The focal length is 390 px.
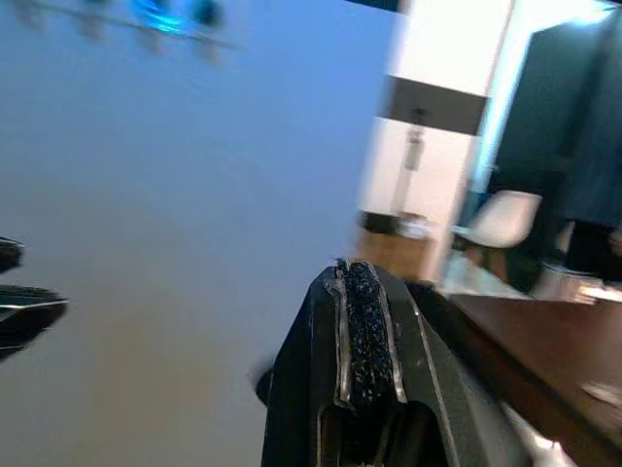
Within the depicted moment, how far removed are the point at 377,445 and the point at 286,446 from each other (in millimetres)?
16

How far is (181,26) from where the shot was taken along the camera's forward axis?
1.076 ft

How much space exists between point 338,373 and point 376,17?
1.145 ft

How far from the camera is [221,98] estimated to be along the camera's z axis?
13.62 inches

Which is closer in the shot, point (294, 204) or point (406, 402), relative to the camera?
point (406, 402)

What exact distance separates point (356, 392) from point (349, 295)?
0.02 metres

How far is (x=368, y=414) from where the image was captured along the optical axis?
65mm

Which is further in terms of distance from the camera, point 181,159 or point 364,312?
point 181,159

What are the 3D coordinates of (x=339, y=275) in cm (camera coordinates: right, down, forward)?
(0.7, 1.2, 9.6)

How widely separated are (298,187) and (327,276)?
11.11 inches

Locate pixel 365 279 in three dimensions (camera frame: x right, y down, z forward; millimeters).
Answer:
(13, 12, 92)

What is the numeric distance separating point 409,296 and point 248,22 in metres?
0.32

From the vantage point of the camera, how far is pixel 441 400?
66 mm

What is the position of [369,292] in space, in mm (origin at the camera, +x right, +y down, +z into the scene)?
(13, 14, 87)

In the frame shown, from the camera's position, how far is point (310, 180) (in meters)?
0.37

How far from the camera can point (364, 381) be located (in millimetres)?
68

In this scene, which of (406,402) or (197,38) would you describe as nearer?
(406,402)

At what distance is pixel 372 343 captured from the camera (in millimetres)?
73

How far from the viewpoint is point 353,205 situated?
0.39 meters

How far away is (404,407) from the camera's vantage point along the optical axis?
0.07m

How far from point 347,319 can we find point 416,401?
0.02 metres
